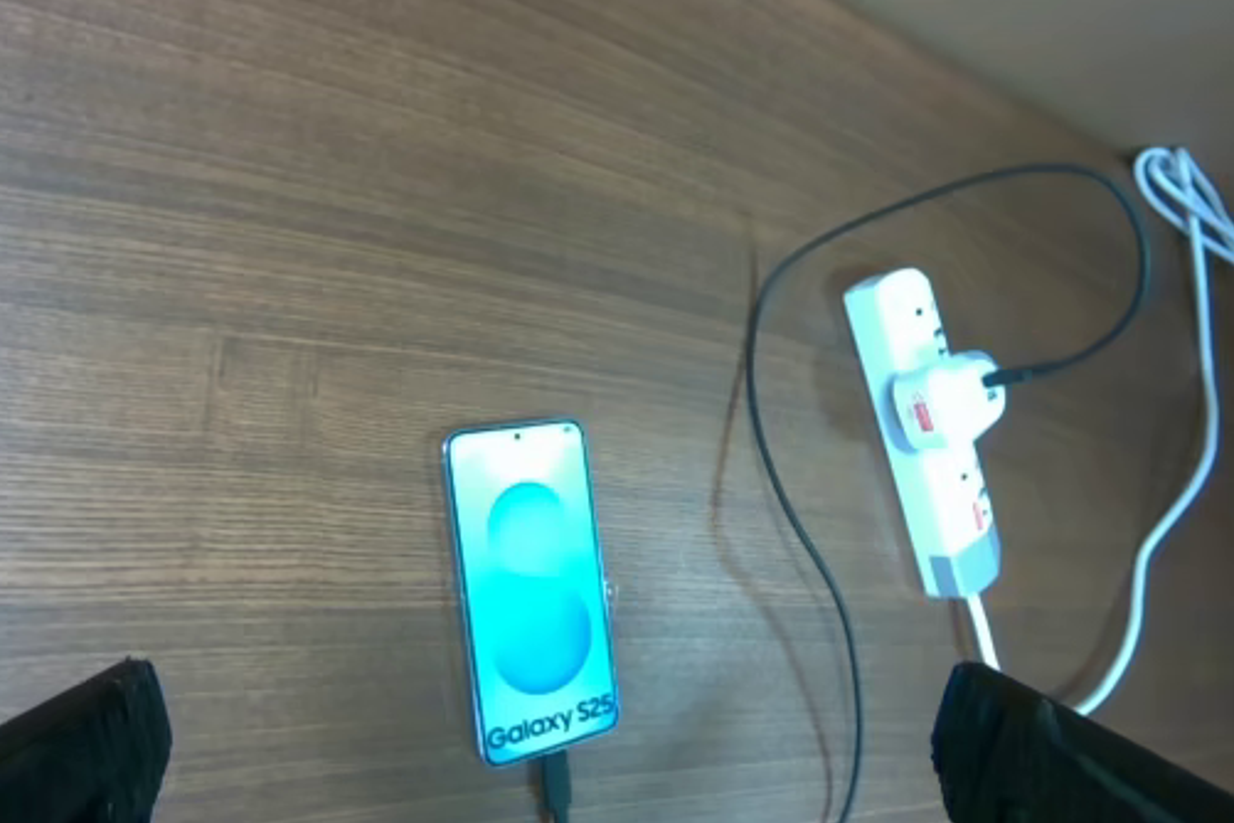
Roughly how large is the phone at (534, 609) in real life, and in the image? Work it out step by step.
Real span ≈ 14.7 cm
Endpoints: (511, 425), (552, 751)
Span in the image = sqrt((552 - 511)^2 + (751 - 425)^2) = 329 px
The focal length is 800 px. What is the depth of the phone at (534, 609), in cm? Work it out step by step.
Depth = focal length * real span / span in the image = 800 * 14.7 / 329 = 35.7 cm
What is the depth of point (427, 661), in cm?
34.0
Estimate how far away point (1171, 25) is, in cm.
54.2
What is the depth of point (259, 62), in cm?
32.9
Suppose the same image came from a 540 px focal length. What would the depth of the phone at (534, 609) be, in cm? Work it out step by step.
Depth = focal length * real span / span in the image = 540 * 14.7 / 329 = 24.1 cm
